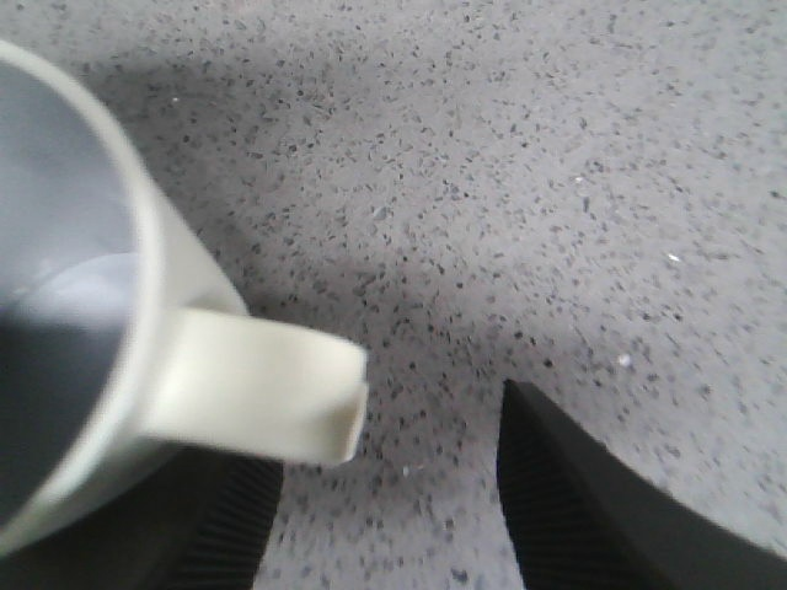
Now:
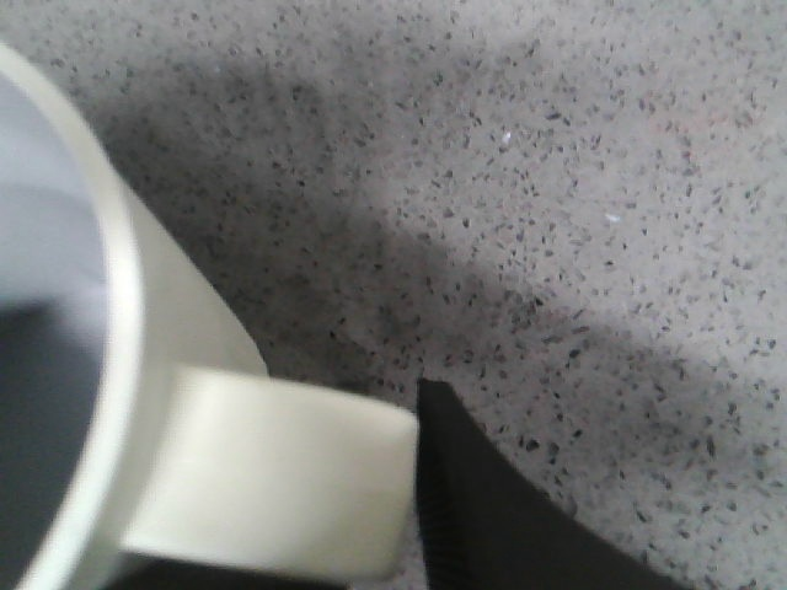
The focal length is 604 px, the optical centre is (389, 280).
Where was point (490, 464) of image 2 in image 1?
on the gripper
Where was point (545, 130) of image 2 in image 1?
out of view
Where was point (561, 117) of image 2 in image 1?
out of view
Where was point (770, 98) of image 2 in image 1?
out of view
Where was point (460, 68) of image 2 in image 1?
out of view
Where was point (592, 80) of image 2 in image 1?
out of view
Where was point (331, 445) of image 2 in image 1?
moved
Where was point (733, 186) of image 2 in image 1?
out of view
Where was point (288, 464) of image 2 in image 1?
moved
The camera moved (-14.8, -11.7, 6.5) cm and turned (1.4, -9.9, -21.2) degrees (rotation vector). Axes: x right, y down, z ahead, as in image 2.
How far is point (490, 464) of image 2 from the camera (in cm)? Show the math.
Same point in image 1: it moves with the camera, so can't triangulate
Depth: about 8.1 cm
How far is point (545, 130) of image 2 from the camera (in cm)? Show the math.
Same point in image 1: out of view, so can't triangulate
Depth: about 16.9 cm
